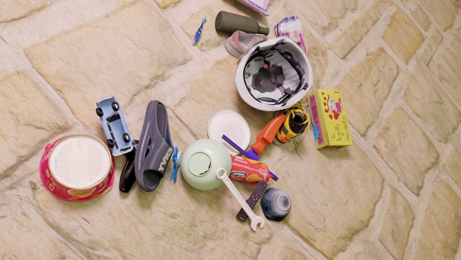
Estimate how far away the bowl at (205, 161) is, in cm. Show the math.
Edges: (206, 138), (206, 190)
True size across the view ≈ 14.6 cm
Apparent size = 190 - 138 = 52 px
Focal length ≈ 330 px
Distance from the camera = focal length · true size / apparent size = 330 · 14.6 / 52 = 92.7 cm
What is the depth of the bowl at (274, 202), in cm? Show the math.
Edges: (276, 188), (276, 221)
True size across the view ≈ 10.5 cm
Apparent size = 221 - 188 = 33 px
Distance from the camera = focal length · true size / apparent size = 330 · 10.5 / 33 = 105.0 cm
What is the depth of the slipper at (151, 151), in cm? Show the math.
Edges: (164, 105), (144, 190)
True size across the view ≈ 23.8 cm
Apparent size = √((164 - 144)² + (190 - 105)²) = 87 px
Distance from the camera = focal length · true size / apparent size = 330 · 23.8 / 87 = 90.3 cm
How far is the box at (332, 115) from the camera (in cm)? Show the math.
Edges: (322, 89), (334, 148)
True size across the view ≈ 23.0 cm
Apparent size = √((334 - 322)² + (148 - 89)²) = 60 px
Distance from the camera = focal length · true size / apparent size = 330 · 23.0 / 60 = 126.5 cm
